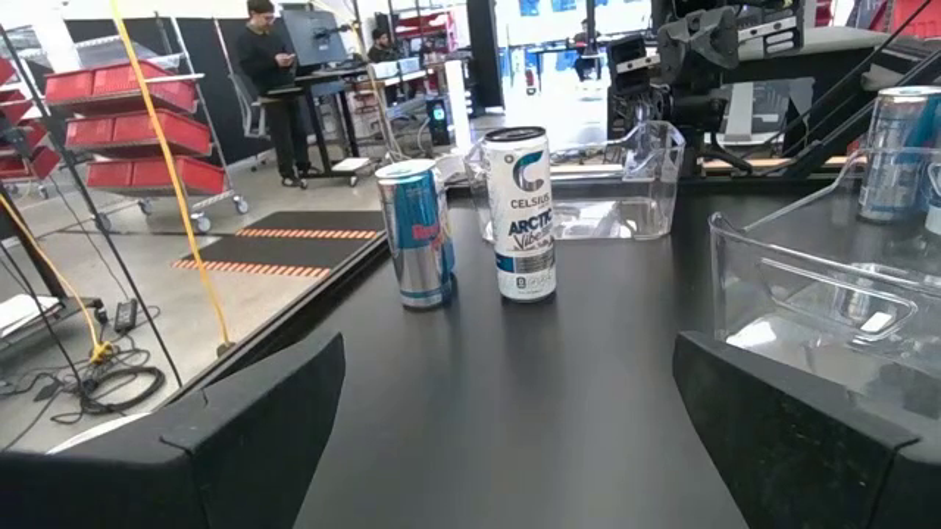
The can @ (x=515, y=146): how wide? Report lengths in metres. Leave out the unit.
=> 0.054
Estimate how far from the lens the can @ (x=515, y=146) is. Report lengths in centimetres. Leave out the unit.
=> 40.5
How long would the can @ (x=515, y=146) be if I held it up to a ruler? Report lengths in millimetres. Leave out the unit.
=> 159
